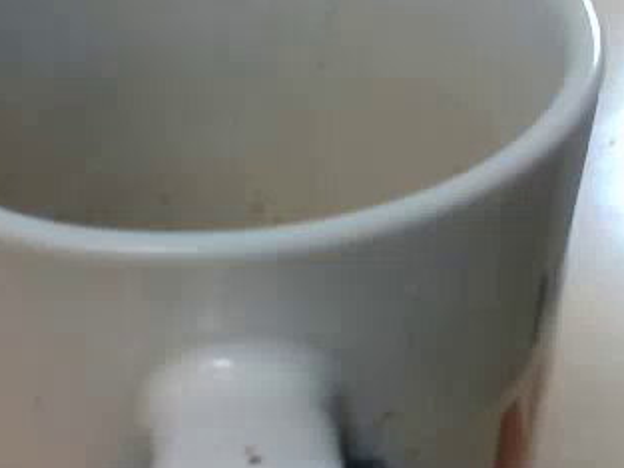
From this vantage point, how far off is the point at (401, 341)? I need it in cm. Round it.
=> 12
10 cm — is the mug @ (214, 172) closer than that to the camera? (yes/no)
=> no
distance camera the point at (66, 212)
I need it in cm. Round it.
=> 18
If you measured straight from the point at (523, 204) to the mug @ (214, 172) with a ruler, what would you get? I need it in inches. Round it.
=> 3
